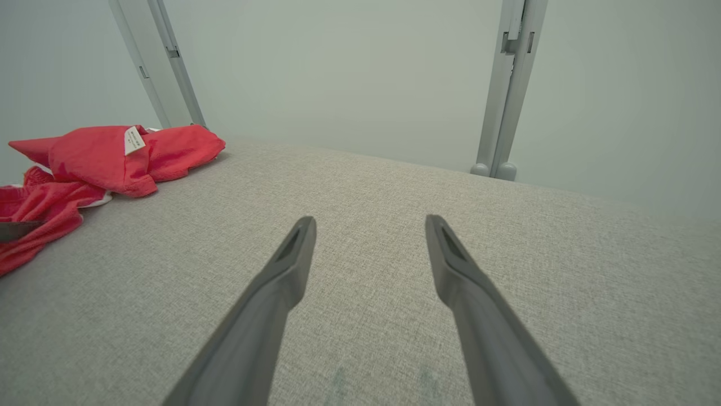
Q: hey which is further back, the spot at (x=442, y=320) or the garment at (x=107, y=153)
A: The garment at (x=107, y=153).
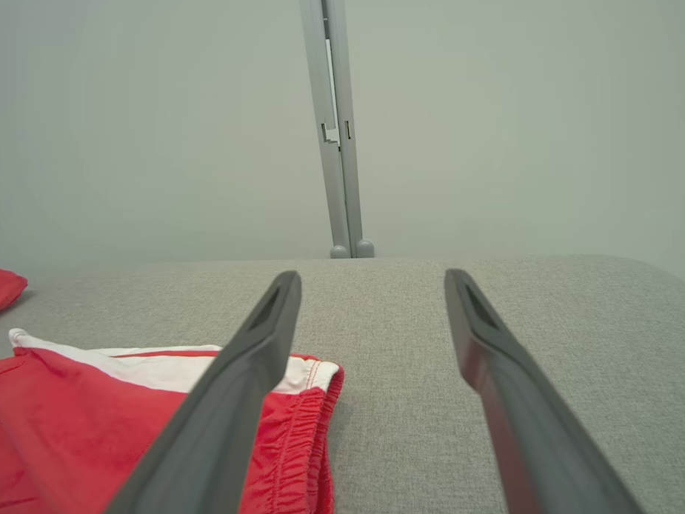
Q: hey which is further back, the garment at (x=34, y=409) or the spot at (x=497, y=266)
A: The spot at (x=497, y=266).
